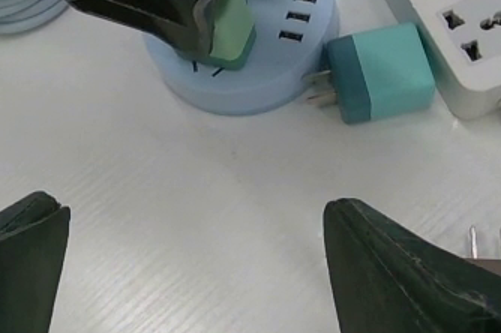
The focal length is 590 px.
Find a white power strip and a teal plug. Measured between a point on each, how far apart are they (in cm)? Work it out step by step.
White power strip: pixel (492, 45), depth ≈ 27.2 cm
Teal plug: pixel (381, 78), depth ≈ 28.4 cm
Gap in the image plane ≈ 5.0 cm
Depth gap = 28.4 − 27.2 = 1.2 cm
Distance = √(gap in the image plane² + depth gap²) = √(5.0² + 1.2²) = 5.1 cm
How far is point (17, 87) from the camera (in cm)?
37.7
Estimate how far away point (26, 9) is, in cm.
38.0
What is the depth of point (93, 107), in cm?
35.5
